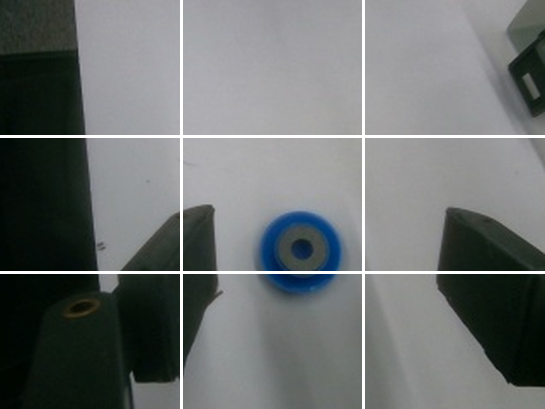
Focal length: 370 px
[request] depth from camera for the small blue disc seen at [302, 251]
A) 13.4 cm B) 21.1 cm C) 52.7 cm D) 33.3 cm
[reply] A
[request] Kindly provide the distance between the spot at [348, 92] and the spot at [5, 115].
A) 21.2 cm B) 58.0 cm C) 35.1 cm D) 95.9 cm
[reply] A
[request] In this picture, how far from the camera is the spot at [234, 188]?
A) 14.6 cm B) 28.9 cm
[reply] A
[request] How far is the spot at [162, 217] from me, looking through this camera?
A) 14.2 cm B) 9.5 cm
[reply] A
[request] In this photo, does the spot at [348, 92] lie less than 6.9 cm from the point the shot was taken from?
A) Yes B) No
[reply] B
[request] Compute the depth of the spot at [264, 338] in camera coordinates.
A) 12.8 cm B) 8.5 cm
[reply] A
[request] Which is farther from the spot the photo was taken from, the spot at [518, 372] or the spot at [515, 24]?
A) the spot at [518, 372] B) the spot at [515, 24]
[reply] B
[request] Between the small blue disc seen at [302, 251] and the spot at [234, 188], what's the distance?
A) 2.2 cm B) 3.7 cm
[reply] B
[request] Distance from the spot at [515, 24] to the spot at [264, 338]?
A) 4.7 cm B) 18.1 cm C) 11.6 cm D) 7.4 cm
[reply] B
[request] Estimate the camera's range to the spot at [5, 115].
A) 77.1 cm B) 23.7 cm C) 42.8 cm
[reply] B
